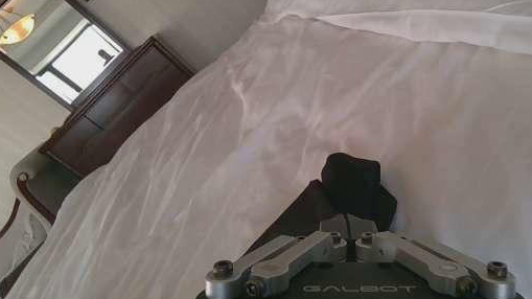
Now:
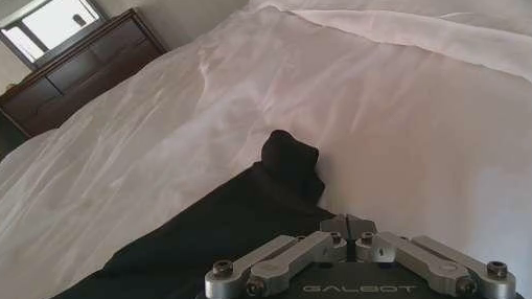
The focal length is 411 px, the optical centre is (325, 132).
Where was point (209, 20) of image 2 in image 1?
[226, 33]
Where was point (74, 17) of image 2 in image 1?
[99, 52]
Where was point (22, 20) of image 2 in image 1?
[52, 64]
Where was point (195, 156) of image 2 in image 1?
[255, 181]
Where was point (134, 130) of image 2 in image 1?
[184, 160]
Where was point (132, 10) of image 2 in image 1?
[153, 38]
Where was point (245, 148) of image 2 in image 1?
[303, 168]
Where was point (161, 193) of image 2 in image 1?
[229, 224]
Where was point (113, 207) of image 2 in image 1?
[184, 242]
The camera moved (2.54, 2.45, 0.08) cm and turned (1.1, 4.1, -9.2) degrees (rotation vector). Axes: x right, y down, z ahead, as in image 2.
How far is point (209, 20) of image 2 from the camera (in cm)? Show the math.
In image 1: (226, 33)
Lens distortion: small
Without the rotation = (226, 33) rotated by (-1.1, -4.1, 9.2) degrees = (212, 22)
Parallax in x = 212 - 209 = 3 px, too small to triangulate
Depth ≈ 352.3 cm
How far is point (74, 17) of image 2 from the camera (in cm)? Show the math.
In image 1: (99, 52)
Lens distortion: small
Without the rotation = (99, 52) rotated by (-1.1, -4.1, 9.2) degrees = (76, 18)
Parallax in x = 76 - 74 = 2 px, too small to triangulate
Depth ≈ 316.9 cm
